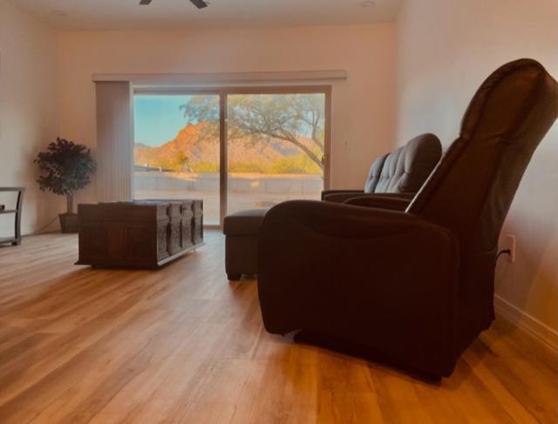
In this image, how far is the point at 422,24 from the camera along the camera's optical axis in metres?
3.65

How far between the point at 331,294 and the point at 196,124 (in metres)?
4.74

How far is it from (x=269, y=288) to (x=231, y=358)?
30cm

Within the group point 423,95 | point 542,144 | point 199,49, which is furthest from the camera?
point 199,49

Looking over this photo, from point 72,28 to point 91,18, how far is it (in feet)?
1.75

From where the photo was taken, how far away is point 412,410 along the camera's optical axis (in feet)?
3.69

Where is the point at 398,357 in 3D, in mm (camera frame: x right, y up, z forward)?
(407, -494, 1326)

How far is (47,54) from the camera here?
5297mm

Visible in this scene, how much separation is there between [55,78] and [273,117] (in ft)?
10.1

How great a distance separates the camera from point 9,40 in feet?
15.1

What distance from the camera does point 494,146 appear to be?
3.83 feet

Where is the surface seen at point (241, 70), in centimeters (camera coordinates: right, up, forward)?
(-52, 192, 531)

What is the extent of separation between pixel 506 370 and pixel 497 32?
1.67 m

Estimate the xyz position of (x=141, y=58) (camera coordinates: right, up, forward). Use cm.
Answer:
(-191, 213, 543)

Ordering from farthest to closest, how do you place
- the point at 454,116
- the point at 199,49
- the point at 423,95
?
the point at 199,49, the point at 423,95, the point at 454,116

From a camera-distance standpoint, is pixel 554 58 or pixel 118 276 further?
pixel 118 276

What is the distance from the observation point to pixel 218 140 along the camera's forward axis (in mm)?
5645

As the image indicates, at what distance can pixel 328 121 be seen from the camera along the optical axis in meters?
5.41

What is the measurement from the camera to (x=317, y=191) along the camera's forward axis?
5602mm

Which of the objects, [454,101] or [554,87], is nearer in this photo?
[554,87]

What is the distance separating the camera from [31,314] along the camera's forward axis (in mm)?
1942

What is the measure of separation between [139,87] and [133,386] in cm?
518

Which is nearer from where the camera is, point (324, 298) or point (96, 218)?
point (324, 298)
